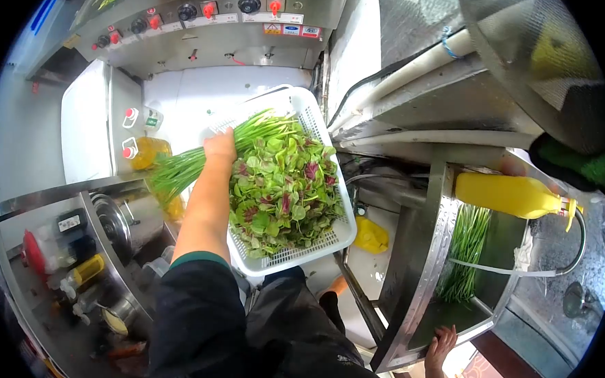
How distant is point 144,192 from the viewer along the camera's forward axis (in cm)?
81.7

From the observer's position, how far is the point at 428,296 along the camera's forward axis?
0.356 meters

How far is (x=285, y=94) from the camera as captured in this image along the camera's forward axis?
70.9cm

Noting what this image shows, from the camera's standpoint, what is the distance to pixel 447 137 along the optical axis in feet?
0.823

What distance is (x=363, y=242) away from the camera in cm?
86.9

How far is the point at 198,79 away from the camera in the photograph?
3.112ft

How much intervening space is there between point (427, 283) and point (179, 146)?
4.062 feet

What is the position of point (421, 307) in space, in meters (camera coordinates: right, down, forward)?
(0.263, 0.258, 0.356)

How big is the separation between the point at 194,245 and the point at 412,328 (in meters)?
0.497

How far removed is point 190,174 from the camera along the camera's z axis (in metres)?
0.514

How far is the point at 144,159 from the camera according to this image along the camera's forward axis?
2.652 feet

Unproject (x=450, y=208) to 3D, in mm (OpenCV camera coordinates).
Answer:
(287, 36, 333)

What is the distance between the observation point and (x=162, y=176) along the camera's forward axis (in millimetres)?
500

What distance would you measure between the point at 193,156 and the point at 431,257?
619 mm

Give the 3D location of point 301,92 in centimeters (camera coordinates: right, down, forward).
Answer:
(-0.3, -33.3, 67.5)
